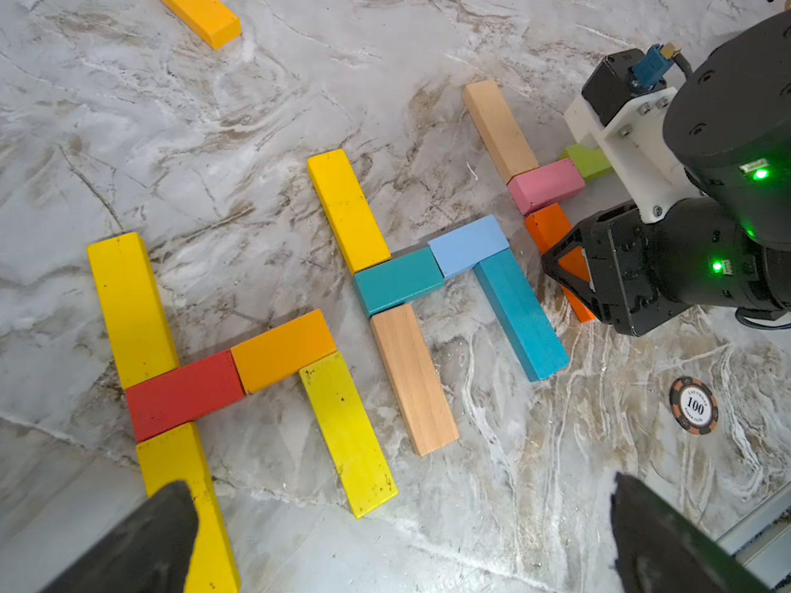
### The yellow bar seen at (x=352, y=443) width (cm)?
2.8 centimetres

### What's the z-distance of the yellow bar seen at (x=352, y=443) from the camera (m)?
0.258 metres

